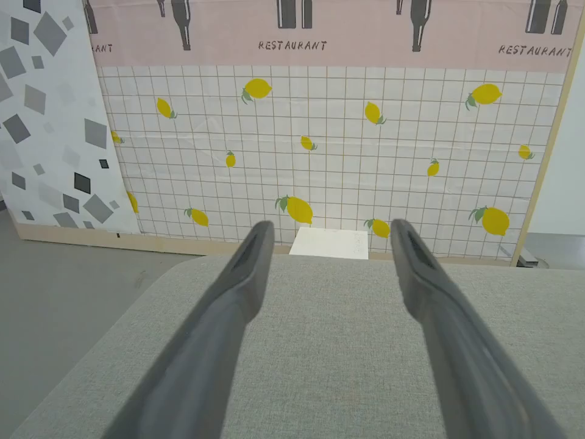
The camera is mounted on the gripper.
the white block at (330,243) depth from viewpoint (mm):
882
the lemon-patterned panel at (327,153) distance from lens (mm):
847
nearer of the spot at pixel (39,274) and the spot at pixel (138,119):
spot at pixel (138,119)
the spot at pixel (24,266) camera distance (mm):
1147
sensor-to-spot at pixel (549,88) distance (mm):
658
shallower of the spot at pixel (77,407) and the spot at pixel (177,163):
spot at pixel (77,407)
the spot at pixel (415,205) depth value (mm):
861
